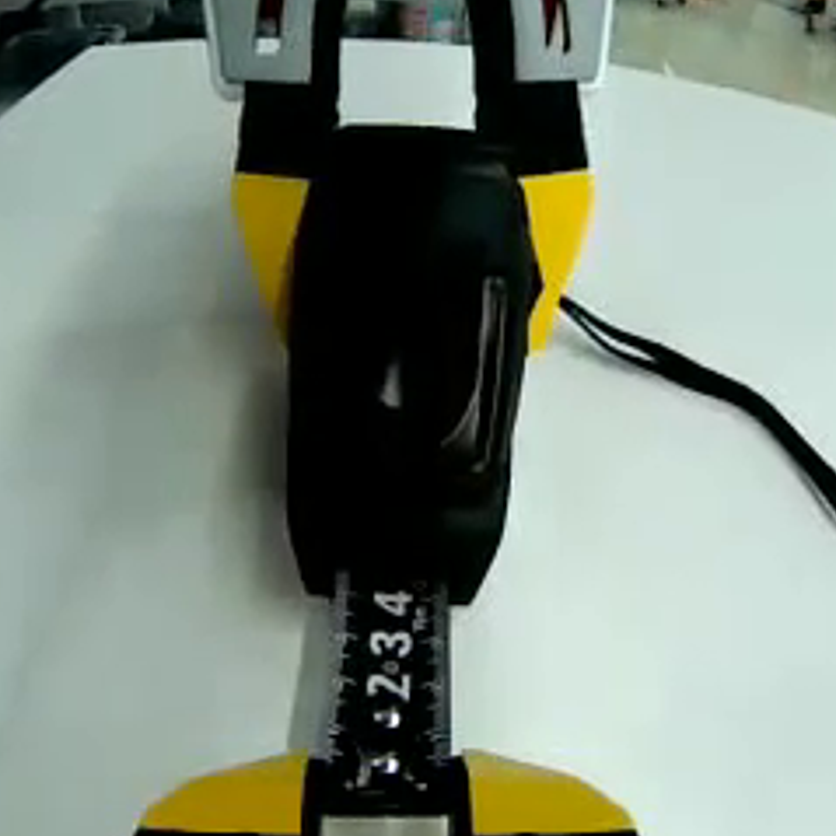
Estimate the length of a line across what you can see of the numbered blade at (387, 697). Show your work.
Actual span ≈ 2.1 cm
Opposite edges: (332, 694), (444, 701)
Span in the image = √((444 - 332)² + (701 - 694)²) = 112 px
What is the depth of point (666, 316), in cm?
25.6
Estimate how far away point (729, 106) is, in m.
0.44
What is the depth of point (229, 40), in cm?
15.9
